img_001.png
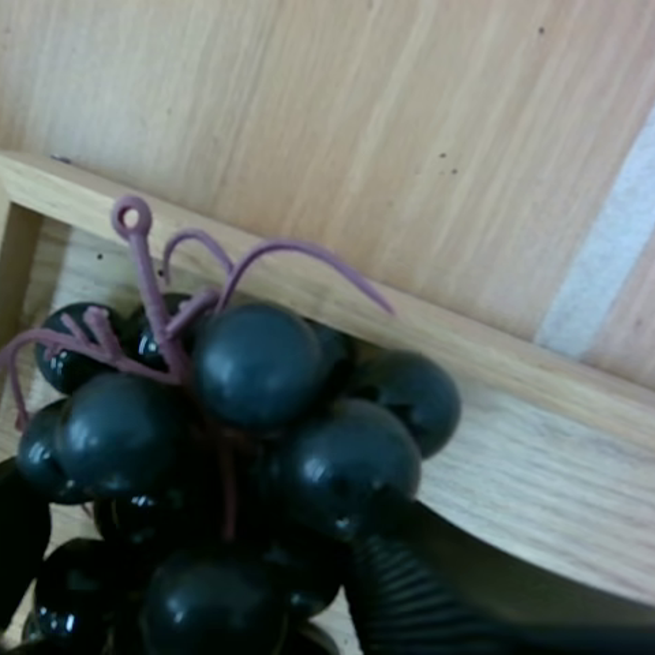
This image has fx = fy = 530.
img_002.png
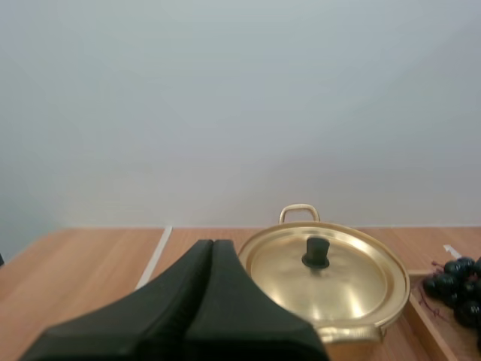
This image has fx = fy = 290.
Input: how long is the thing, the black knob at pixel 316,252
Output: 3.1 centimeters
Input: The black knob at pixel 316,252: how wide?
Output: 2.1 centimeters
